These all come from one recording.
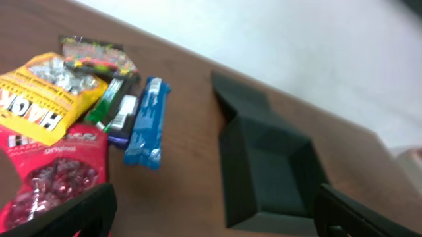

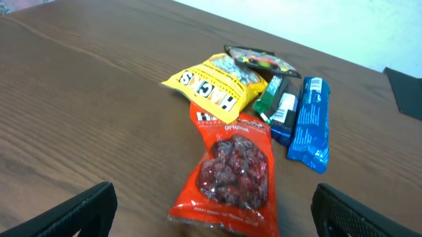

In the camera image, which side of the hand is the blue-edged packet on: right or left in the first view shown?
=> left
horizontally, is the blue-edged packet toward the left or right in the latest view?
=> right
